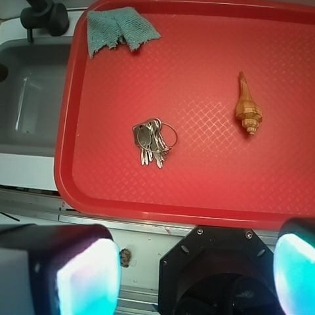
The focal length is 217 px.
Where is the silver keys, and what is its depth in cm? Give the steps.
Location: (152, 140)
Endpoints: (150, 119), (163, 164)
Span in pixels = √((163 - 150)² + (164 - 119)²) = 47 px
True span ≈ 6.0 cm
Depth = focal length × true span / span in pixels = 217 × 6.0 / 47 = 27.7 cm
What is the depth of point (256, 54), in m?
0.296
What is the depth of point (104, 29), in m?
0.297
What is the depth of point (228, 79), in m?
0.294
